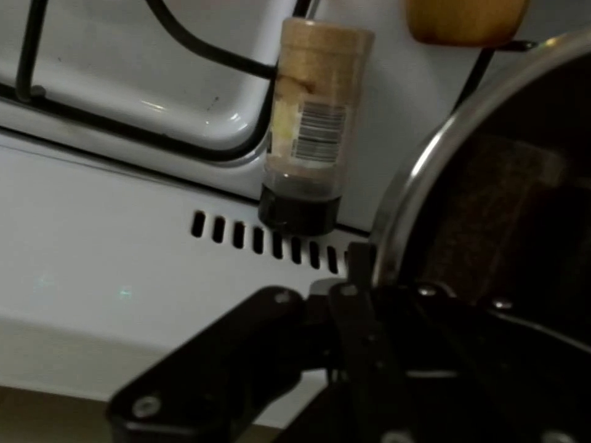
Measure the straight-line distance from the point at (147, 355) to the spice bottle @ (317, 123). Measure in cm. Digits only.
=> 12.4
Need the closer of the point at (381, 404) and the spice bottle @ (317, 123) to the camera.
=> point at (381, 404)
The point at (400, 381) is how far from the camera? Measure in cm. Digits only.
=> 8.5
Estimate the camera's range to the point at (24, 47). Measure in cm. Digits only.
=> 19.7
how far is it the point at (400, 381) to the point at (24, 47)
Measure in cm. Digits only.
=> 20.8
